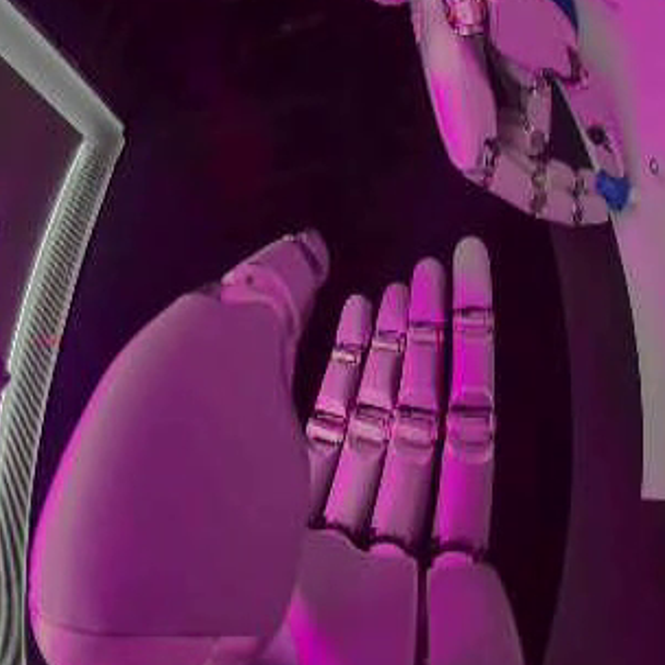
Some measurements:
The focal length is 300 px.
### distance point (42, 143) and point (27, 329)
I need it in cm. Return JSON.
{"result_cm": 81}

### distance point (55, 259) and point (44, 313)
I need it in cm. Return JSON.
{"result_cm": 24}

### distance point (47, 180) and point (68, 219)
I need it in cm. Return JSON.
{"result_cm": 22}

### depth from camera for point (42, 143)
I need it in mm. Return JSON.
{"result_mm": 924}

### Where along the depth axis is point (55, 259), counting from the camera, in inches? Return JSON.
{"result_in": 41}

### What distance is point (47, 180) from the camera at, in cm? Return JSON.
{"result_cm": 97}

